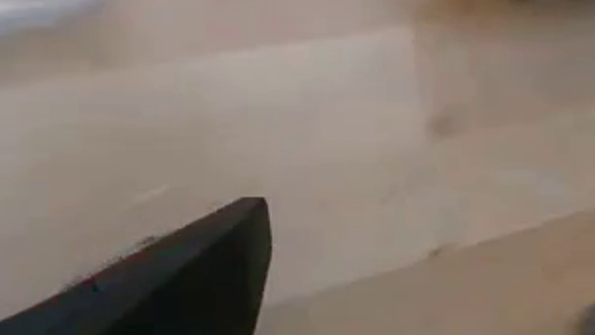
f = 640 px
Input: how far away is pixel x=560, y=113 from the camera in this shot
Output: 27 cm
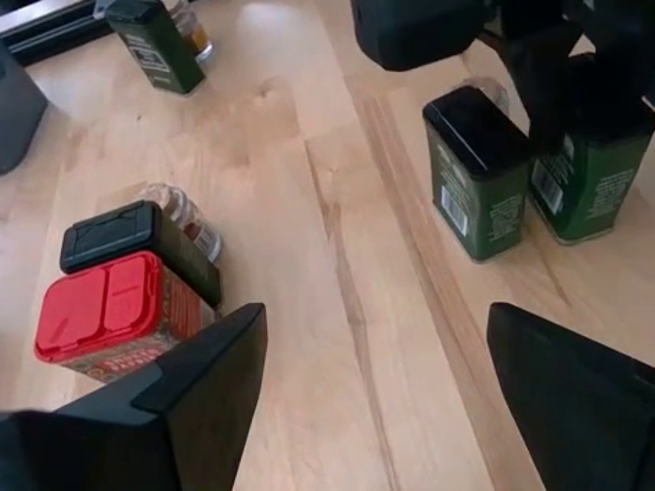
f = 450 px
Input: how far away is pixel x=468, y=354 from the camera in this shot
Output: 24 cm
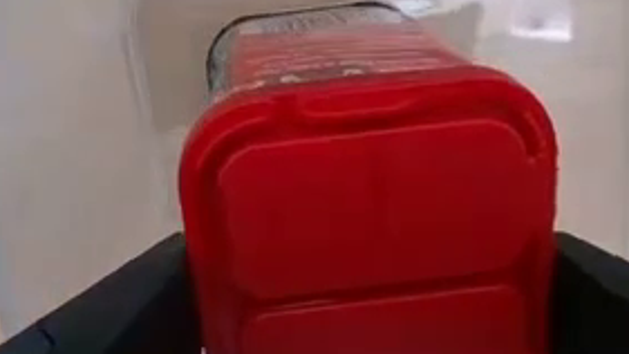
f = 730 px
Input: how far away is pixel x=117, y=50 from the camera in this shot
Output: 16 cm
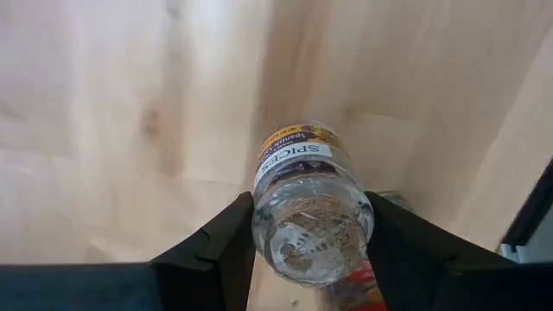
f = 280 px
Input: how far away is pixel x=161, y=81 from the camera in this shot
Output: 14 cm
